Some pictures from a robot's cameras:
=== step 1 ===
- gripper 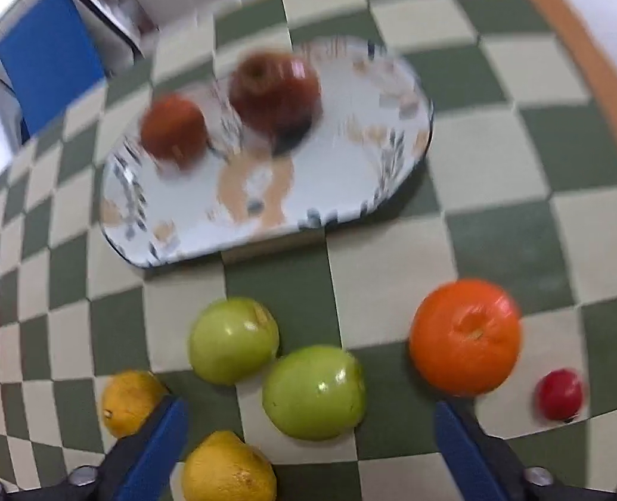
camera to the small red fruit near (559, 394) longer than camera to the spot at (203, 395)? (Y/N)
N
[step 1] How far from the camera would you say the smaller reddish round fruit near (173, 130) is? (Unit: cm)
25.0 centimetres from the camera.
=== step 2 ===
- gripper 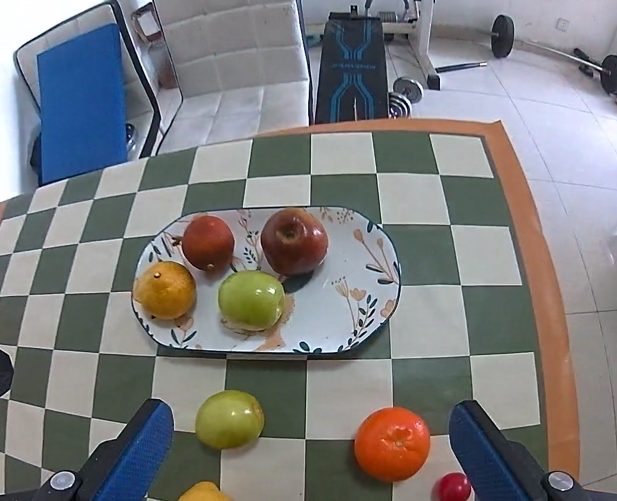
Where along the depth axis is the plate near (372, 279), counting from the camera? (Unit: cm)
Somewhere near 35.7 centimetres.
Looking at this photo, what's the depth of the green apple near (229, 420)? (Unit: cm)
That's 27.0 centimetres.
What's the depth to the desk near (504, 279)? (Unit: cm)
Roughly 35.6 centimetres.
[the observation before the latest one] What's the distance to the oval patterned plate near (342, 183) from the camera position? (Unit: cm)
24.3 centimetres from the camera.
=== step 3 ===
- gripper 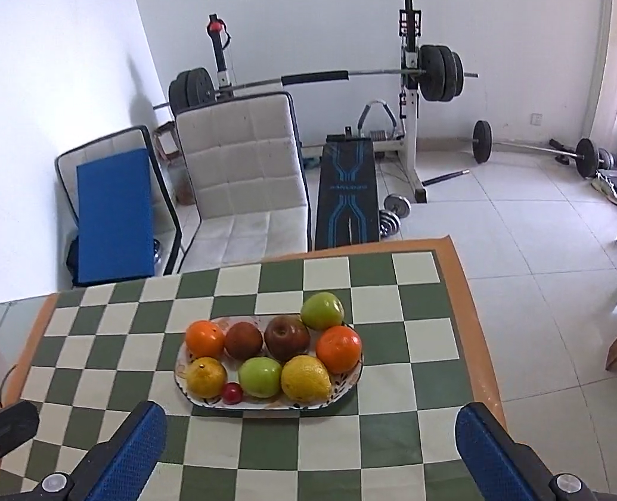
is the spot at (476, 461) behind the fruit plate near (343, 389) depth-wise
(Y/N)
N
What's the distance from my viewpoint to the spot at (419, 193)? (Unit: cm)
Roughly 195.1 centimetres.
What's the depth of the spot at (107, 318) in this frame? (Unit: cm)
It's about 62.8 centimetres away.
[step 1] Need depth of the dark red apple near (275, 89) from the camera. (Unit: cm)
I'd estimate 22.1 centimetres.
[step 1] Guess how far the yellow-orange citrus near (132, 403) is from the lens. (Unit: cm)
Estimated at 21.6 centimetres.
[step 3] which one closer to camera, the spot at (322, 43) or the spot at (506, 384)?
Closer: the spot at (506, 384)
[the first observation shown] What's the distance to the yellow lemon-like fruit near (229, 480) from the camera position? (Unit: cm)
Estimated at 17.7 centimetres.
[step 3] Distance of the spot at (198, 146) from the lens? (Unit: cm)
Roughly 117.1 centimetres from the viewpoint.
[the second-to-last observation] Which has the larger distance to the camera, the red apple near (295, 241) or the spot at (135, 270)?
The spot at (135, 270) is further away.
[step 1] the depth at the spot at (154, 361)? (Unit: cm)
I'd say 26.7 centimetres.
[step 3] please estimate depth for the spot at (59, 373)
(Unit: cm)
54.2 centimetres from the camera.
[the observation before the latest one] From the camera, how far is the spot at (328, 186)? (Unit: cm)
About 43.4 centimetres.
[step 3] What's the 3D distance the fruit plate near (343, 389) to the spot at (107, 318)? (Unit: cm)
roughly 47.5 centimetres
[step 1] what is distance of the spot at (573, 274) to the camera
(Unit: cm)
I'd estimate 19.2 centimetres.
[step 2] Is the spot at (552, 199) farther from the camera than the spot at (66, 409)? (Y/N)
Y
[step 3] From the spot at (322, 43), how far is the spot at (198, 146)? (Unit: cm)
124.4 centimetres or so.
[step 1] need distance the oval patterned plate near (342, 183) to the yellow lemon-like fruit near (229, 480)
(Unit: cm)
Just about 20.0 centimetres.
